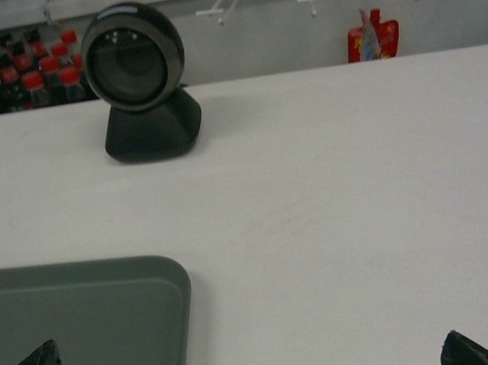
Input: Distance the end effector must still advance to draw even with the dull grey tray at pixel <116, 314>?
A: 9.6 cm
B: 30.4 cm
C: 17.0 cm
D: 54.1 cm
Output: C
Input: Identify whether the dull grey tray at pixel <116, 314> is left or right of the gripper in the image.
A: left
B: right
Output: A
